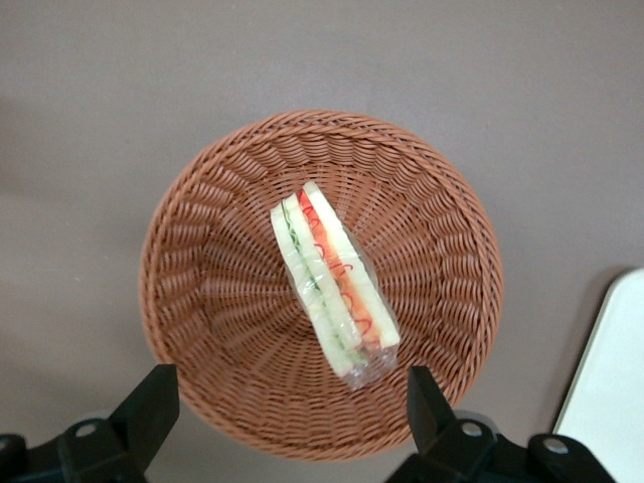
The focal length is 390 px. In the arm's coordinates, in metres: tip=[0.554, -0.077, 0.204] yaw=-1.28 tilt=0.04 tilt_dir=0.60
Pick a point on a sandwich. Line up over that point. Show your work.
Sandwich: at (332, 285)
Spot straight below the gripper: (307, 305)
Offset right in the picture: about 0.017 m
Offset up in the picture: about 0.014 m
Picture right, in the arm's axes = (cos(yaw), sin(yaw)) = (cos(-1.28), sin(-1.28)) = (0.287, -0.958)
Picture up, in the arm's axes = (-sin(yaw), cos(yaw)) = (0.958, 0.287)
Move = offset right * picture right + offset up * picture up = 0.017 * (0.287, -0.958) + 0.014 * (0.958, 0.287) = (0.018, -0.012) m
Target = tip + move = (0.554, -0.077) + (0.018, -0.012) = (0.572, -0.089) m
Distance to move = sqrt(0.018^2 + (-0.012)^2) = 0.022 m
Lined up to begin with (within 0.02 m)? 0.022 >= 0.02, so no
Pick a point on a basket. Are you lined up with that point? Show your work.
Basket: at (201, 302)
Spot straight below the gripper: (307, 305)
Offset right in the picture: about -0.103 m
Offset up in the picture: about -0.022 m
Picture right, in the arm's axes = (cos(yaw), sin(yaw)) = (cos(-1.28), sin(-1.28)) = (0.287, -0.958)
Picture up, in the arm's axes = (-sin(yaw), cos(yaw)) = (0.958, 0.287)
Move = offset right * picture right + offset up * picture up = -0.103 * (0.287, -0.958) + (-0.022) * (0.958, 0.287) = (-0.051, 0.092) m
Target = tip + move = (0.554, -0.077) + (-0.051, 0.092) = (0.503, 0.015) m
Distance to move = sqrt((-0.051)^2 + 0.092^2) = 0.105 m
Lined up (within 0.02 m)? 0.105 >= 0.02, so no
